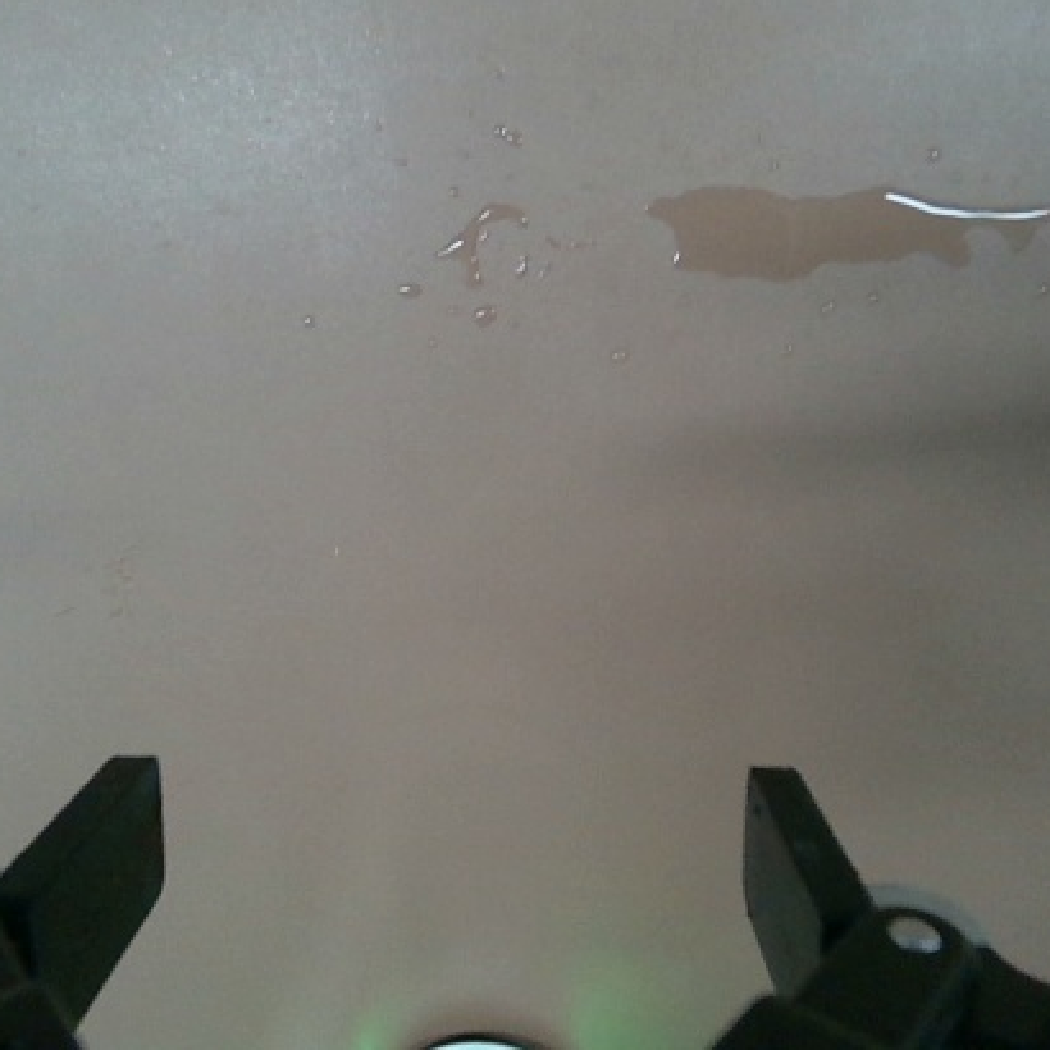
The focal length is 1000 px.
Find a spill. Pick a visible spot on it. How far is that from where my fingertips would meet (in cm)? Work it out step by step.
Where the fingertips would meet: pixel (455, 821), depth ≈ 16.4 cm
Spill: pixel (733, 231), depth ≈ 52.6 cm
Forward = object depth - fingertip depth = 52.6 - 16.4 = 36.2 cm
Right of the fingertips ≈ 12.5 cm
Down from the fingertips ≈ -17.6 cm
Straight-line distance = √(forward² + right² + down²) = √(36.2² + 12.5² + (-17.6)²) = 42.1 cm
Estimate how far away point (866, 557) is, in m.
0.57
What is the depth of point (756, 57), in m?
0.50
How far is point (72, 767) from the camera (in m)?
0.62
